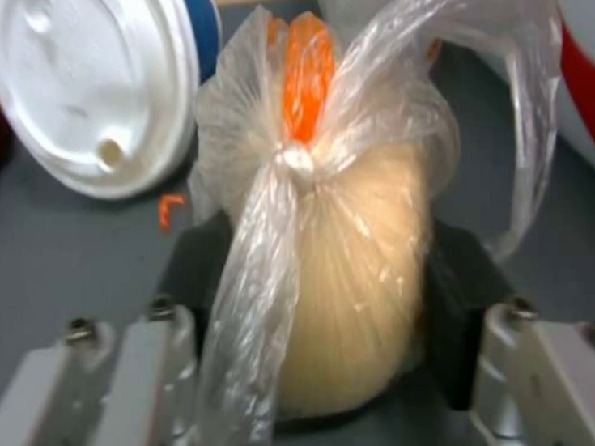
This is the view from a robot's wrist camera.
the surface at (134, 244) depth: 0.184 meters.
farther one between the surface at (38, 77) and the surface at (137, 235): The surface at (137, 235).
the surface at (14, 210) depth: 0.204 meters.
